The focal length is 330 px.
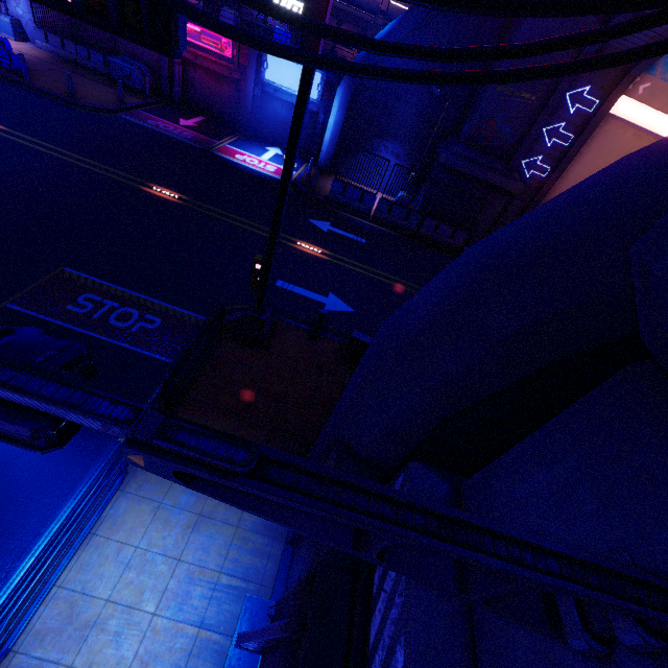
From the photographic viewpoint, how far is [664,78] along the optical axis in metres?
13.6

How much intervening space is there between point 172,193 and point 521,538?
15.9 metres

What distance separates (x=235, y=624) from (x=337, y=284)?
1014 centimetres

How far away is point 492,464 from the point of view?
2.76 m

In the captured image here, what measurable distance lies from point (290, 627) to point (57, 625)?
372 centimetres

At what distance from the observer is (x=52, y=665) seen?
433 cm

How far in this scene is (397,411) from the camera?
3.80 metres

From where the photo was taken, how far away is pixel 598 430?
1962 mm

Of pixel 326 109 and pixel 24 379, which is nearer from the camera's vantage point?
pixel 24 379

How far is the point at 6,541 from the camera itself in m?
5.14

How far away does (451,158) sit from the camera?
16.2 metres

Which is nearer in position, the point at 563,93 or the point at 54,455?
the point at 54,455

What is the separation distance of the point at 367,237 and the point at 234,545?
1408 centimetres

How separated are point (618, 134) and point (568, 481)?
67.7 feet

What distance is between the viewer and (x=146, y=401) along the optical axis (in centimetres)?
735

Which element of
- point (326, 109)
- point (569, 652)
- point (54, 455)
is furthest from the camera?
point (326, 109)

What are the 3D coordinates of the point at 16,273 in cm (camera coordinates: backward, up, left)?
(-865, 155, 823)

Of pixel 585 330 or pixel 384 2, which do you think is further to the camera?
pixel 384 2

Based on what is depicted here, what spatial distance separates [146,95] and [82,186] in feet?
39.5

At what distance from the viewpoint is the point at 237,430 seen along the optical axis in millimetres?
7312

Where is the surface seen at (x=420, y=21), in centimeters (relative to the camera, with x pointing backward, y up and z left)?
(-1575, 1474, -406)

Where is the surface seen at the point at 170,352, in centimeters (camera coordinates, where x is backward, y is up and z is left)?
(-842, -46, 412)

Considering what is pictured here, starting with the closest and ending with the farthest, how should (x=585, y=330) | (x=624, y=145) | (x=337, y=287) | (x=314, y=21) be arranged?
(x=585, y=330) < (x=314, y=21) < (x=337, y=287) < (x=624, y=145)
